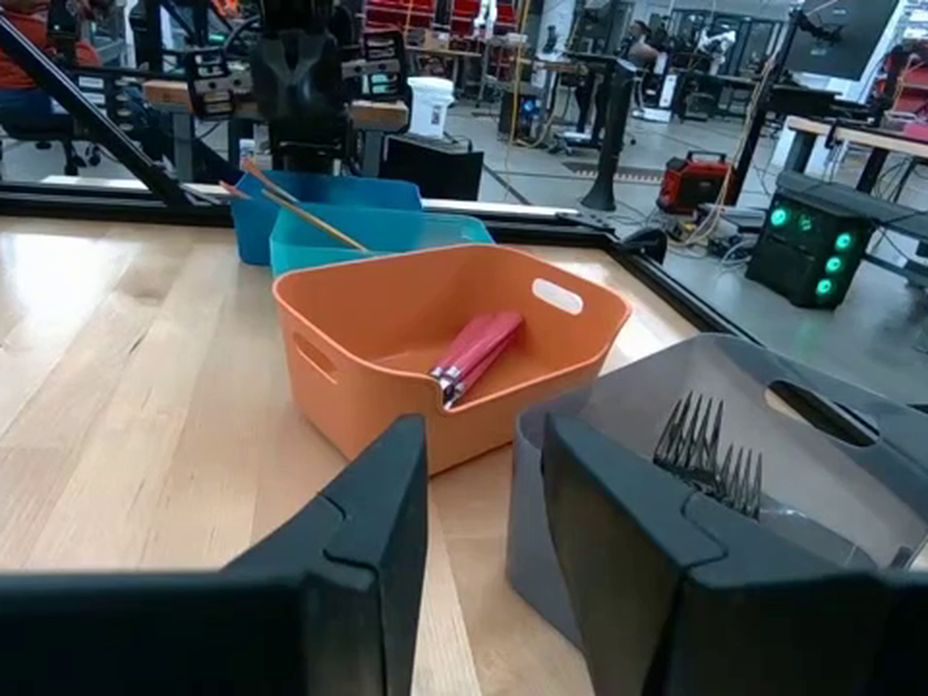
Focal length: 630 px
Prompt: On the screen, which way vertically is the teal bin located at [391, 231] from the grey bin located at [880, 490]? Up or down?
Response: up

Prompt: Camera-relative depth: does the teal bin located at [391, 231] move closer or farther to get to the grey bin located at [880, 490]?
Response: closer

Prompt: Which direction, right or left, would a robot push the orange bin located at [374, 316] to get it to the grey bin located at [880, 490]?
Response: right

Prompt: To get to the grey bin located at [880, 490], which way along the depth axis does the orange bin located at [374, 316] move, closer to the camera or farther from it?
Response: closer

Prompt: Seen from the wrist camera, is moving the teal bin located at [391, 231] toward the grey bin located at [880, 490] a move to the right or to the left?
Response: right

